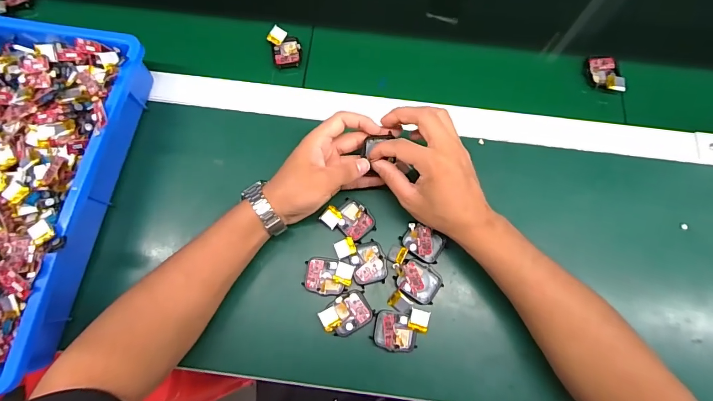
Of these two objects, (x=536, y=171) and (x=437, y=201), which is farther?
(x=536, y=171)

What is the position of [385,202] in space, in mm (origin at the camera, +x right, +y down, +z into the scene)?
(34, 2, 427)

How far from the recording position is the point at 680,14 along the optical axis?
2.302 ft

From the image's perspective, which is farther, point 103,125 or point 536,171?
point 536,171

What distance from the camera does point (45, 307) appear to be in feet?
1.104

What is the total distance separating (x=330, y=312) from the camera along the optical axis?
0.376m

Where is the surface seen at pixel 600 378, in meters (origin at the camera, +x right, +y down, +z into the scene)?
(0.209, 0.152, 0.310)

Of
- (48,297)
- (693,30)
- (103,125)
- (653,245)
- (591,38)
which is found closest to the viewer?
(48,297)

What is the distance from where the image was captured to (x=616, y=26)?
77.2 centimetres

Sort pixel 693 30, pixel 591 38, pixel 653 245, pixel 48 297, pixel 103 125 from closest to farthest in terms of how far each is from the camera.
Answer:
pixel 48 297 < pixel 103 125 < pixel 653 245 < pixel 693 30 < pixel 591 38

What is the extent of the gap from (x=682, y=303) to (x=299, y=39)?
54.0cm

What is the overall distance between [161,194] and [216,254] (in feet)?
0.569

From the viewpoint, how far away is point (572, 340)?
0.322 meters

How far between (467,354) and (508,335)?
4.9 centimetres

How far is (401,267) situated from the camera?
387 mm

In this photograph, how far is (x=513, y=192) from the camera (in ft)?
1.432

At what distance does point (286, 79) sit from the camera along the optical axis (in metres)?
0.469

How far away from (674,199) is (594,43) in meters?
0.561

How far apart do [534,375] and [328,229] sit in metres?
0.258

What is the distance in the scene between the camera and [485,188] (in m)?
0.442

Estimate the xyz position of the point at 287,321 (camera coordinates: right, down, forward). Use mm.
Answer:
(-75, 132, 395)

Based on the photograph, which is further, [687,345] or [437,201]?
[687,345]

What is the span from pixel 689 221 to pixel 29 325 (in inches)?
26.95
